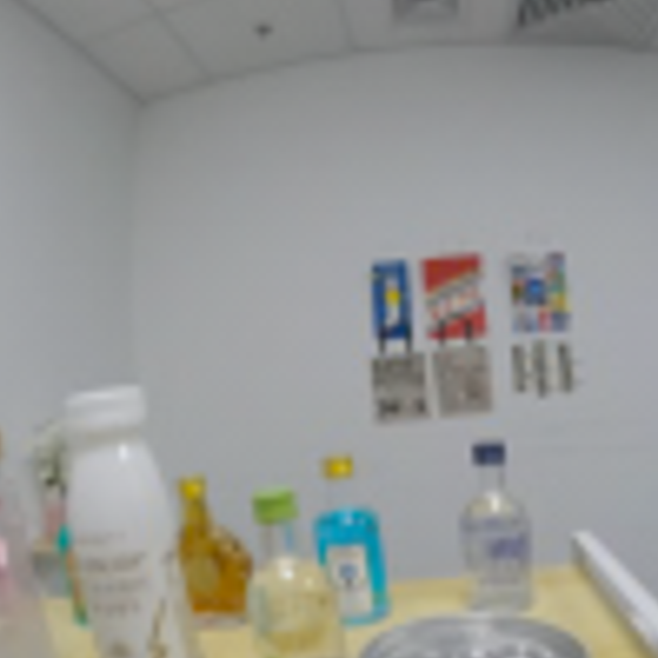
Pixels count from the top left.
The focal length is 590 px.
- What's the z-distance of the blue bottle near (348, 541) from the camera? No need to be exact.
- 0.31 m
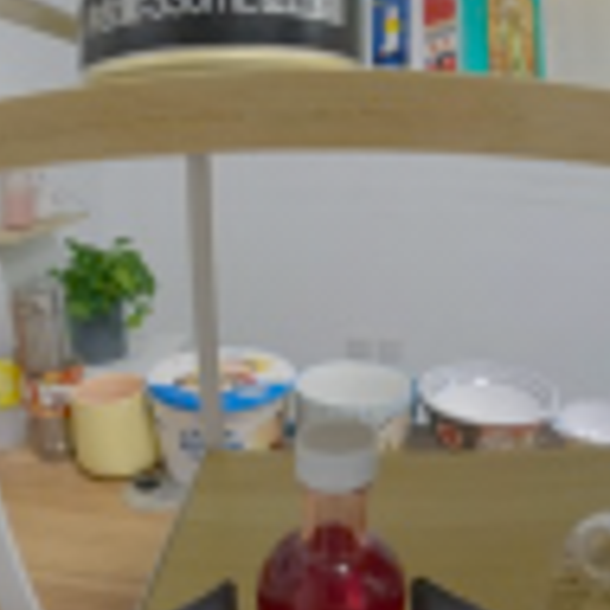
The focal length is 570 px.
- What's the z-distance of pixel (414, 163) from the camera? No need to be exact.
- 1.83 m
